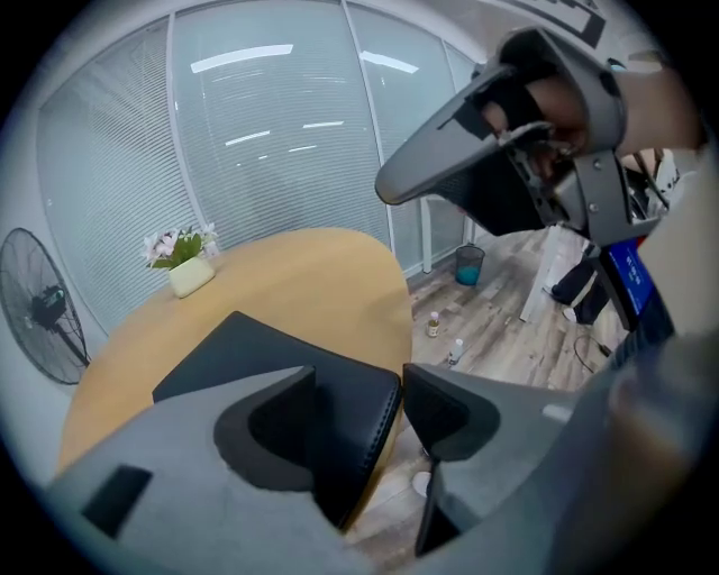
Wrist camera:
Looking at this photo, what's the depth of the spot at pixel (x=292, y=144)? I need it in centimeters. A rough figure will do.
71 cm
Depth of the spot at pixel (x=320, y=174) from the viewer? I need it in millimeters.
850 mm
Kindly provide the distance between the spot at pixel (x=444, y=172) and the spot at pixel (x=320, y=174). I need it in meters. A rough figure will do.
1.00 m
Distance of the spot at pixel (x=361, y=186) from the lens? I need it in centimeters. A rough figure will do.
100 cm
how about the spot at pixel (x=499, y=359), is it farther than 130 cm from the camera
No
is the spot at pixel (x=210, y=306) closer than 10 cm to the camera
No
